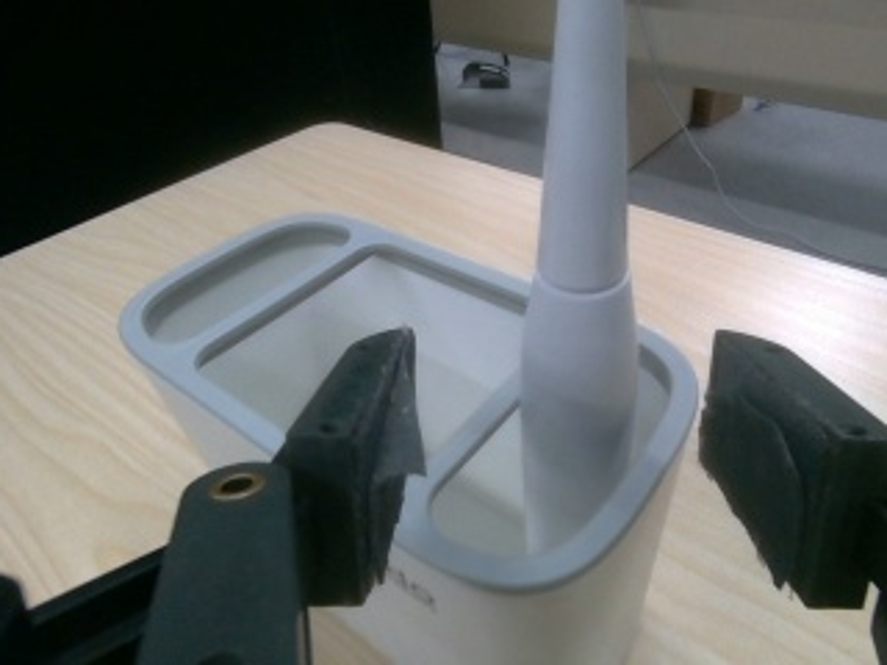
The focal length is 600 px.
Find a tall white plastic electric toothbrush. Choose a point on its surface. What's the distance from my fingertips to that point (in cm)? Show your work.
Where the fingertips would meet: at (553, 367), depth: about 11.2 cm
Tall white plastic electric toothbrush: at (577, 369), depth: about 10.9 cm
Forward = object depth - fingertip depth = 10.9 - 11.2 = -0.3 cm
Right of the fingertips: about 0.4 cm
Down from the fingertips: about 0.0 cm
Distance = sqrt(forward^2 + right^2 + down^2) = sqrt((-0.3)^2 + 0.4^2 + 0.0^2) = 0.5 cm
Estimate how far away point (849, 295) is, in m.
0.337
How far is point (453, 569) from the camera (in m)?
0.103
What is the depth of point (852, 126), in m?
2.029
